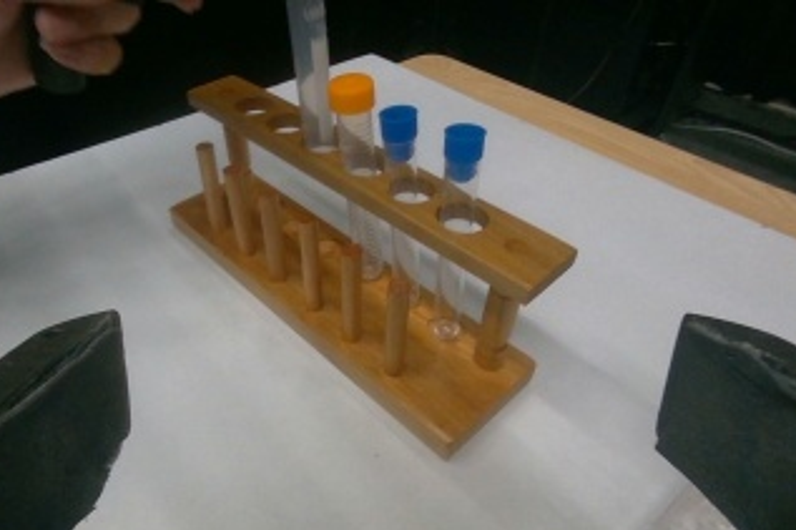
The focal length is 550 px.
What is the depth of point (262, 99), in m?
0.320
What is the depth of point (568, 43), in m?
1.385
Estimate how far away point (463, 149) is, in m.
0.212
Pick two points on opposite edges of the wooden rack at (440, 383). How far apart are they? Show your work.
Actual size ~ 21.0 cm
Opposite edges: (200, 195), (534, 364)
Size in pixels = sqrt((534 - 200)**2 + (364 - 195)**2) = 374 px
